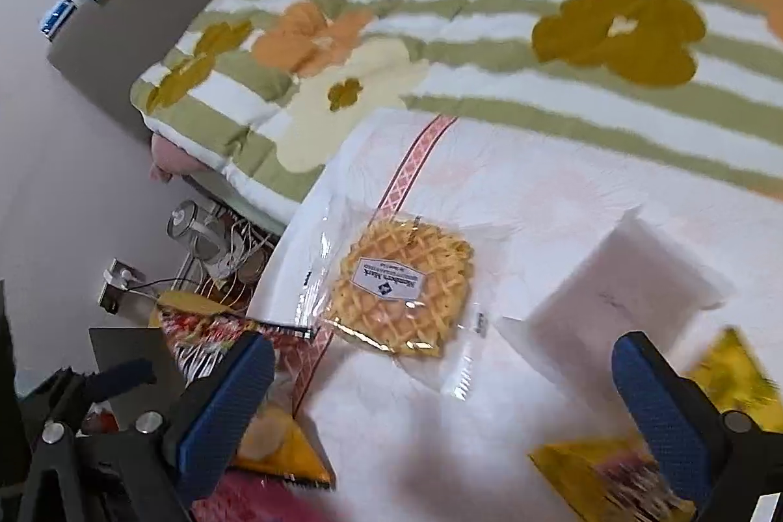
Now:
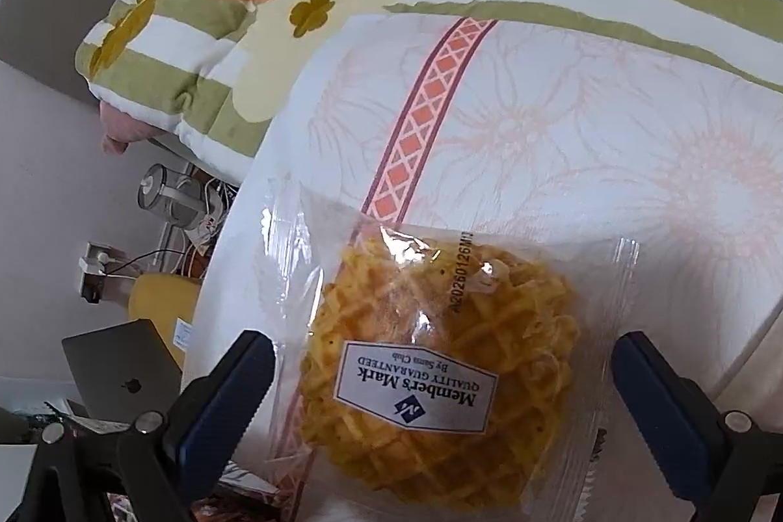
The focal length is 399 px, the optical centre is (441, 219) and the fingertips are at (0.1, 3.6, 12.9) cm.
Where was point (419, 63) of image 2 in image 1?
[411, 140]
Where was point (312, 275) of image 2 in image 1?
[344, 244]
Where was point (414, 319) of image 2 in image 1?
[392, 250]
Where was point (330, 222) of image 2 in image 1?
[358, 218]
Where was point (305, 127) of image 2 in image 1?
[347, 169]
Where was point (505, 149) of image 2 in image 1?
[448, 184]
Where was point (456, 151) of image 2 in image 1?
[424, 185]
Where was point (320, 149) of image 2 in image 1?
[355, 181]
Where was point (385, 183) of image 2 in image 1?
[388, 200]
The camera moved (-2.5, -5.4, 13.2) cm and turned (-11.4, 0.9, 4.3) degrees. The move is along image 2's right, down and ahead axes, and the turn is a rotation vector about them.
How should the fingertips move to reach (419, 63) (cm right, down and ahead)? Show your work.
Same point in image 1: (411, 140)
Lens distortion: too large to triangulate
Depth by eye: about 15.8 cm
Right of the camera: about -0.9 cm
Down from the camera: about -6.6 cm
Offset = (right, down, depth) - fingertips = (-0.9, -6.6, 15.8) - (0.1, 3.6, 12.9) = (-1.0, -10.2, 2.9) cm
Between the fingers? no
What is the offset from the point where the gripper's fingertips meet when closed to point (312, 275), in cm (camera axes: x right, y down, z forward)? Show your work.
Same point in image 1: (344, 244)
Lens distortion: small
Without the rotation = (344, 244) rotated by (11.4, -0.9, -4.3) degrees = (336, 172)
Shift in y = 172 - 275 = -103 px
Pixels from centre = 172 - 219 = -47 px
Depth = (focal length * move down - pixels from centre * move ahead) / shift = (399 * (-5.4) - (-47) * 13.2) / (-103) = (-2154.6 - (-620.4)) / (-103) = -1534.2 / (-103) = 14.9 cm
Right of the camera: about -5.0 cm
Down from the camera: about 2.2 cm
Offset = (right, down, depth) - fingertips = (-5.0, 2.2, 14.9) - (0.1, 3.6, 12.9) = (-5.1, -1.4, 2.0) cm
Between the fingers? no
